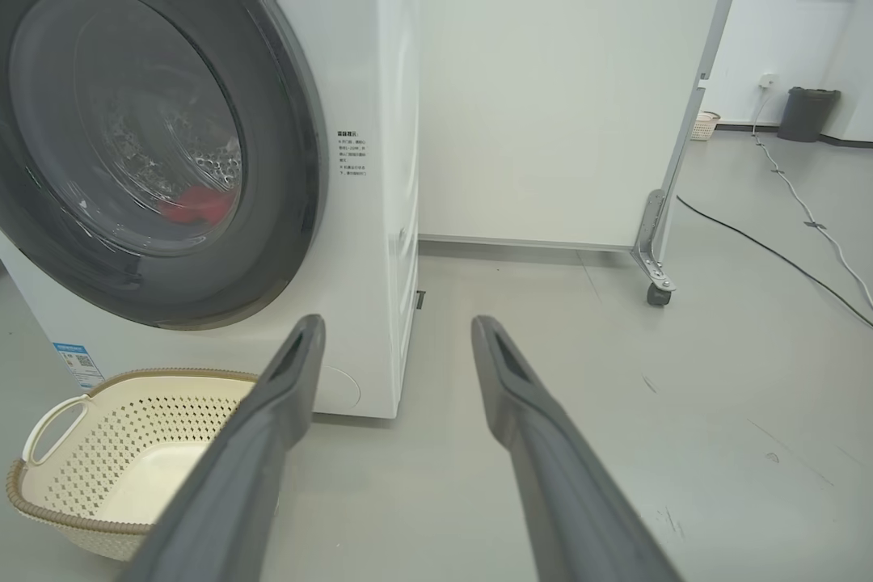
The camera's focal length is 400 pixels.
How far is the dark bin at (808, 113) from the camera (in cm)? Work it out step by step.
Real size: about 24.6 cm
Edges: (801, 141), (815, 90)
Size in the image = sqrt((815 - 801)^2 + (141 - 90)^2) = 53 px
Depth = focal length * real size / size in the image = 400 * 24.6 / 53 = 185.7 cm
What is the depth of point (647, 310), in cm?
90.4
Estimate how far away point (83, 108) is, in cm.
48.1
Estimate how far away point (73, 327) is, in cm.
61.4
